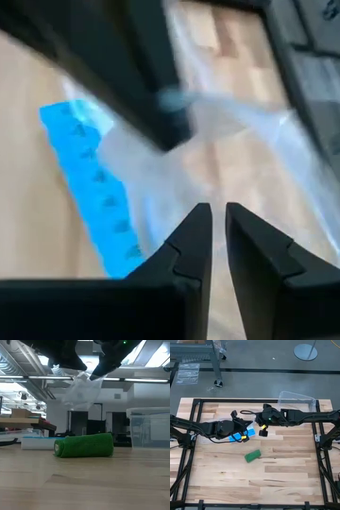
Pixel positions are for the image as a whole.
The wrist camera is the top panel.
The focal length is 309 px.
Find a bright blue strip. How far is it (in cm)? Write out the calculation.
Pixel: (91, 184)
Endpoints: (74, 196), (114, 178)
Apparent size = √((114 − 74)² + (196 − 178)²) = 44 px
Real size ≈ 4.0 cm
Depth = focal length × real size / apparent size = 309 × 4.0 / 44 = 28.1 cm
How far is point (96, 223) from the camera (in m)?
0.276
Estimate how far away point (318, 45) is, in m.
2.055
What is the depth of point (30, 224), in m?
0.287
